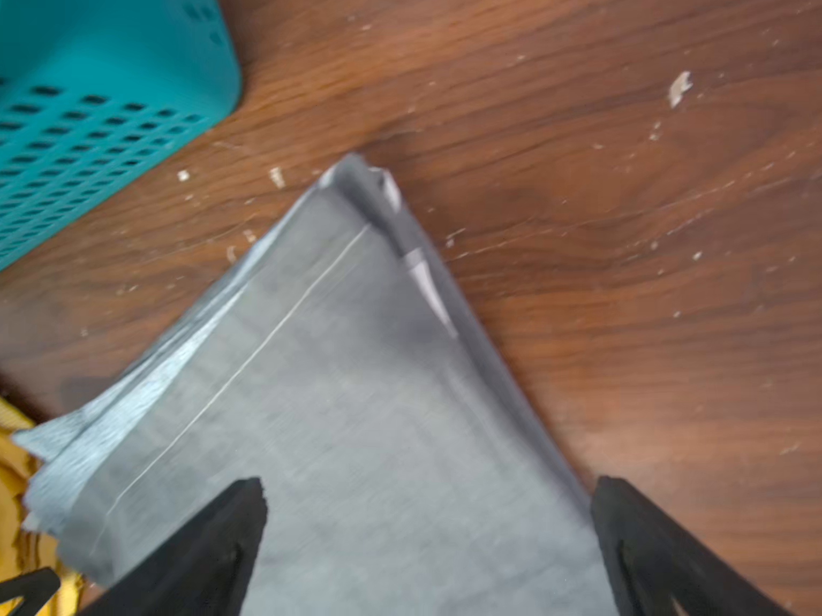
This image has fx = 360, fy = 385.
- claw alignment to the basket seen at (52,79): Left: 10.2 cm / up: 9.4 cm.
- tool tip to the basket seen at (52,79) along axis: 5.5 cm.
